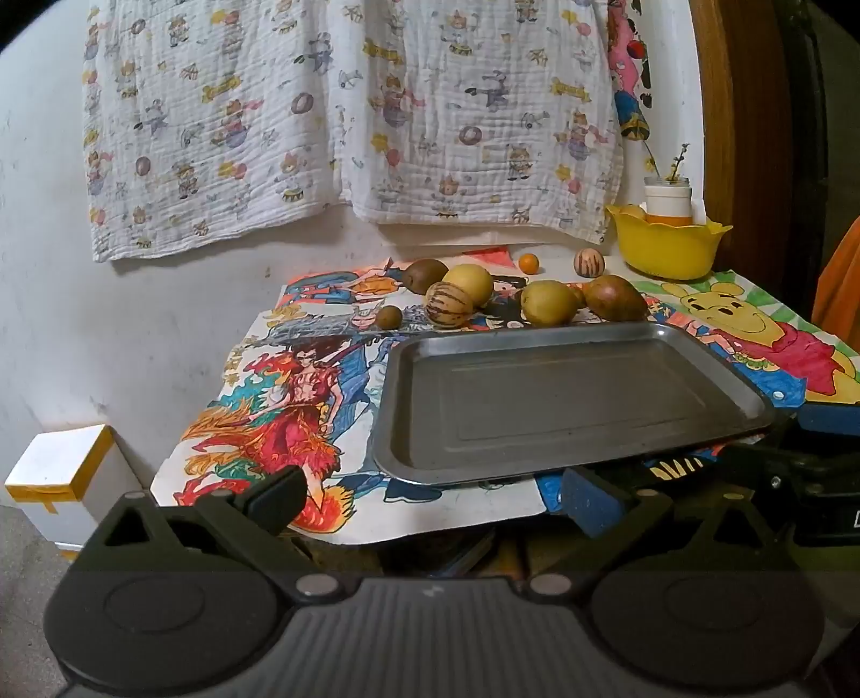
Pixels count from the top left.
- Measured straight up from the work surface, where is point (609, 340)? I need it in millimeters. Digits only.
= 0
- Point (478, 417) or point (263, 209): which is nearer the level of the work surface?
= point (478, 417)
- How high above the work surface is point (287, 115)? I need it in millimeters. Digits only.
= 301
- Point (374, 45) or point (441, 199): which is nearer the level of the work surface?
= point (441, 199)
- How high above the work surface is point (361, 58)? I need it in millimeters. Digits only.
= 366
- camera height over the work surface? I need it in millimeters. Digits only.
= 172
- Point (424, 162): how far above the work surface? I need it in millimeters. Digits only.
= 190
